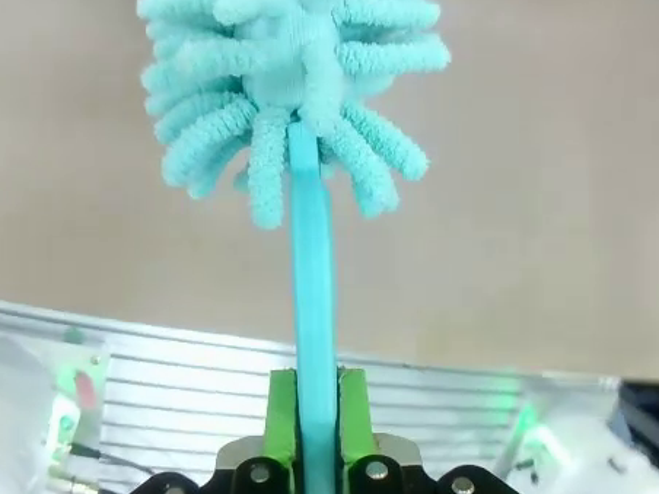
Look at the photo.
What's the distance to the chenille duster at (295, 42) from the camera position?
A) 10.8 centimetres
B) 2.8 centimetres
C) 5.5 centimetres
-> A
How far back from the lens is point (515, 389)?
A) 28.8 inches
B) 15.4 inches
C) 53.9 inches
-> A
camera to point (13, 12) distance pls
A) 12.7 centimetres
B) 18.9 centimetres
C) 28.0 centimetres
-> C
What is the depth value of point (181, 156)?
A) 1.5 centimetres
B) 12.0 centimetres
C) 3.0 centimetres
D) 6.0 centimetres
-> B
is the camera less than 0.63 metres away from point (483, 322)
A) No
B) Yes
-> B
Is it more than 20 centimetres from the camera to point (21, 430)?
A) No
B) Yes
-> B
